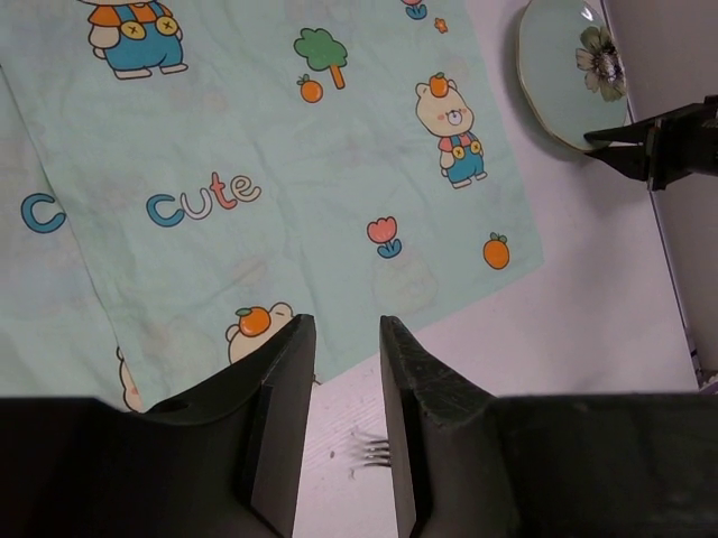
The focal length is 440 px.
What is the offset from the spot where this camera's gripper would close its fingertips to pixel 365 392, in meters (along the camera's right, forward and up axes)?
(0.008, 0.244, -0.089)

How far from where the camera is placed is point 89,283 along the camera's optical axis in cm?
29.8

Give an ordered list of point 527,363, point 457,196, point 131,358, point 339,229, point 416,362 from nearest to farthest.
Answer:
1. point 416,362
2. point 131,358
3. point 339,229
4. point 457,196
5. point 527,363

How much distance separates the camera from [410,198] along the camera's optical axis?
1.404 feet

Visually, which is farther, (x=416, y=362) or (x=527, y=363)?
(x=527, y=363)

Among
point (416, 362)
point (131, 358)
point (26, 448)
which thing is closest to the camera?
point (26, 448)

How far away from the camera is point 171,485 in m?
0.050

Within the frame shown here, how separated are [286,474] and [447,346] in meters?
0.352

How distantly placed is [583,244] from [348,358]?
35.2 cm

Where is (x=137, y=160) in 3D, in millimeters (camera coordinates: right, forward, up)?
(-163, 316, 83)

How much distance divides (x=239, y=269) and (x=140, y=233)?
0.246ft

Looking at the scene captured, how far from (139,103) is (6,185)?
10.3cm

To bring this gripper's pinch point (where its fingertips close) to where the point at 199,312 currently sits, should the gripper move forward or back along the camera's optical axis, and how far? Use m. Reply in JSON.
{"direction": "forward", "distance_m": 0.181}

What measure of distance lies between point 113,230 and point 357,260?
0.635ft

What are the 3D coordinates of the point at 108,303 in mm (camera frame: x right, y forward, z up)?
(-176, 302, -19)

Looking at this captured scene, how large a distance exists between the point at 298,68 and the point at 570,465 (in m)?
0.406

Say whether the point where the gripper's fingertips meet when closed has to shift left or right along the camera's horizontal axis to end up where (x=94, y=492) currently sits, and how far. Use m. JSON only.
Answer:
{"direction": "left", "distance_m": 0.016}

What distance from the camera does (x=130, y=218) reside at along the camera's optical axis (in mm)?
312

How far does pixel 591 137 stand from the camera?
1.750 ft

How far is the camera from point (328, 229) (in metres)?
0.384

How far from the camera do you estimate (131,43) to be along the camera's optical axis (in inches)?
12.59

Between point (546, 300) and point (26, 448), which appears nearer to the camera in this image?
point (26, 448)

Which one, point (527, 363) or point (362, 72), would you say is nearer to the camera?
point (362, 72)

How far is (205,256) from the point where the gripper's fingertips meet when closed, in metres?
0.219

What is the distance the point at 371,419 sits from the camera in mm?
395

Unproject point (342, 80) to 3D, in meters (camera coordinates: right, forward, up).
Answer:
(-0.018, 0.401, 0.179)

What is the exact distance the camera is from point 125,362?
306mm
